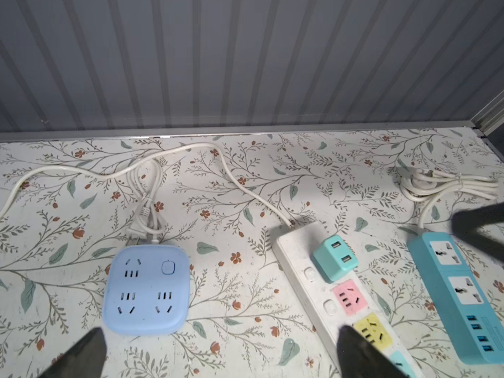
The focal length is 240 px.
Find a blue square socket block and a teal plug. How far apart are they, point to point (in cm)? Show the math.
Blue square socket block: at (148, 282), depth ≈ 29.1 cm
Teal plug: at (333, 257), depth ≈ 28.0 cm
Offset across the image ≈ 22.1 cm
Depth offset = 29.1 - 28.0 = 1.1 cm
Straight-line distance = √(offset across the image² + depth offset²) = √(22.1² + 1.1²) = 22.1 cm
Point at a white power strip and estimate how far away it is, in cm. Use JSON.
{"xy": [295, 245], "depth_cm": 33.3}
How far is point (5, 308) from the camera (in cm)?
29.0
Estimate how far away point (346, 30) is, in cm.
39.5
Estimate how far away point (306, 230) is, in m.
0.347
